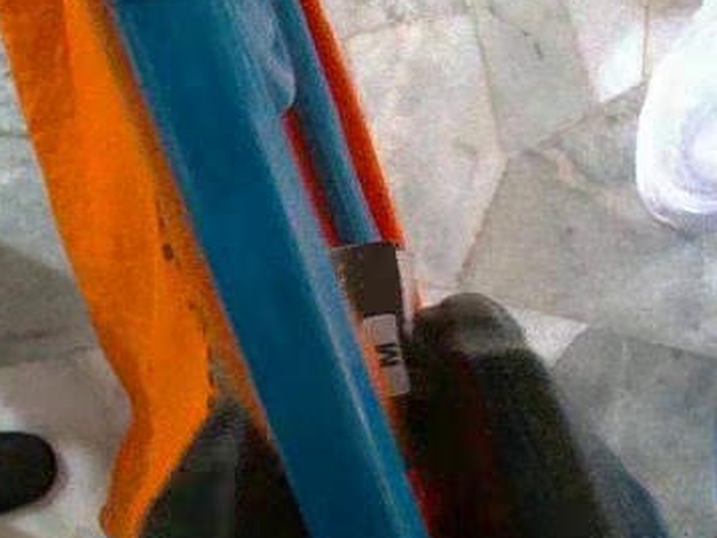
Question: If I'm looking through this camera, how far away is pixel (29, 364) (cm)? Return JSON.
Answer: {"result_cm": 69.4}

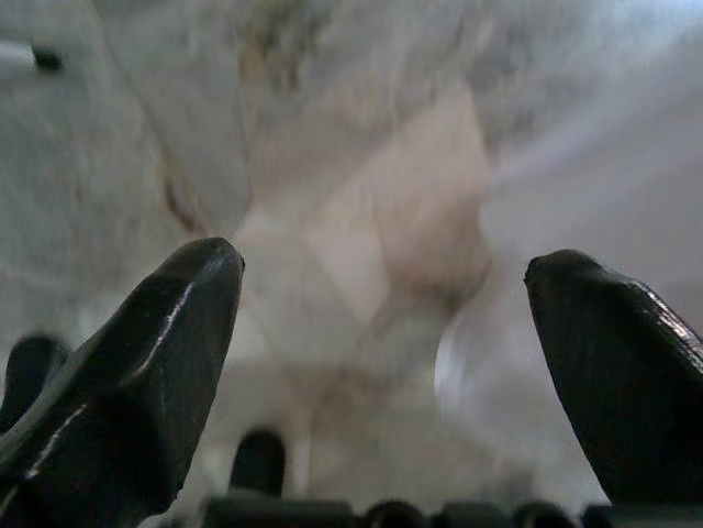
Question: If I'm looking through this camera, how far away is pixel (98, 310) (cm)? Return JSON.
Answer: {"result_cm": 58.2}

